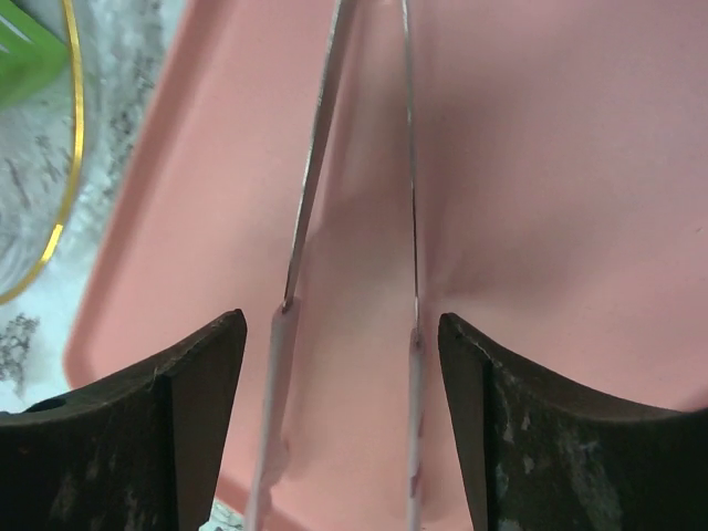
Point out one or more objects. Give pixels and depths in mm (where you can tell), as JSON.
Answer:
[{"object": "glass stand", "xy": [44, 166]}, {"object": "pink tray", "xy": [531, 166], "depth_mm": 135}]

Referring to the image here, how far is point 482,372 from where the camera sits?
0.098m

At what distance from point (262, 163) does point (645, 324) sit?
0.145m

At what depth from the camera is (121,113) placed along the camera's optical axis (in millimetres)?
164

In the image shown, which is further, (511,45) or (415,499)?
(415,499)

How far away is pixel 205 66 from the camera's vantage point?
0.145m

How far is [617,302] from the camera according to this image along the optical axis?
147mm

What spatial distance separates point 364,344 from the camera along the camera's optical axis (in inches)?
7.13

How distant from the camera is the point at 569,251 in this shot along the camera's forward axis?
14.3 cm

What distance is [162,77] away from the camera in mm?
144

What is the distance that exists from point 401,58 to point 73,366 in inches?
8.50

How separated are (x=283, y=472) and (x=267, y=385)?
2.35 inches

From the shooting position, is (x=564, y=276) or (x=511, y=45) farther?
(x=564, y=276)

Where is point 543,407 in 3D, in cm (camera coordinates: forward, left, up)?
(7.0, -3.0, -2.2)

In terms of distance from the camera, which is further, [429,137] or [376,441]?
[376,441]

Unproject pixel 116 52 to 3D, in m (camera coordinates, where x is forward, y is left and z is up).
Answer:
(0.154, 0.087, 0.078)

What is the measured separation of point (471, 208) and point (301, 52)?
0.244 feet

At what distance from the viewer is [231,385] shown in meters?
0.135
